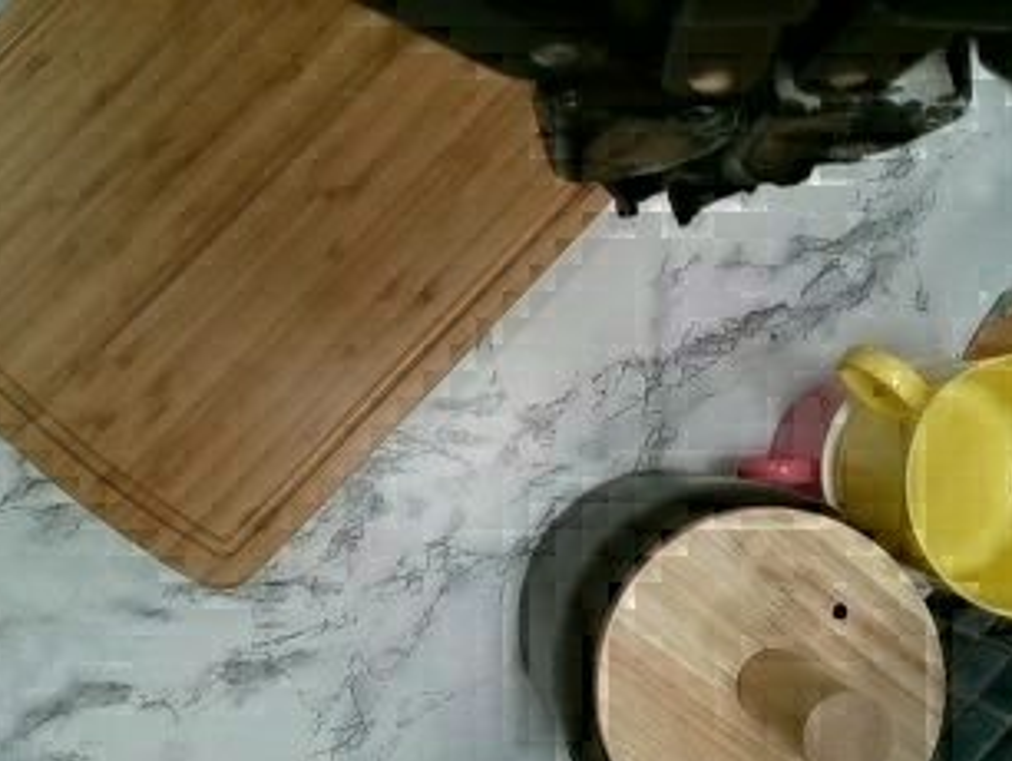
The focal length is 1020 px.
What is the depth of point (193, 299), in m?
0.530
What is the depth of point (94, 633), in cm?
53.0
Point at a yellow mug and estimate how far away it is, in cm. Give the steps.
Pixel: (997, 474)
Opposite edges: (987, 605), (1000, 358)
Apparent size = √((1000 − 987)² + (605 − 358)²) = 247 px
True size ≈ 10.6 cm
Depth = focal length × true size ÷ apparent size = 1020 × 10.6 ÷ 247 = 43.8 cm
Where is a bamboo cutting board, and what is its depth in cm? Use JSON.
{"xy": [196, 220], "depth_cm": 53.1}
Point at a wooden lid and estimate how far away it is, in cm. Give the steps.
Pixel: (772, 670)
Opposite edges: (600, 651), (937, 651)
Apparent size = 937 − 600 = 337 px
True size ≈ 13.7 cm
Depth = focal length × true size ÷ apparent size = 1020 × 13.7 ÷ 337 = 41.5 cm
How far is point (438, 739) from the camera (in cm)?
54.7
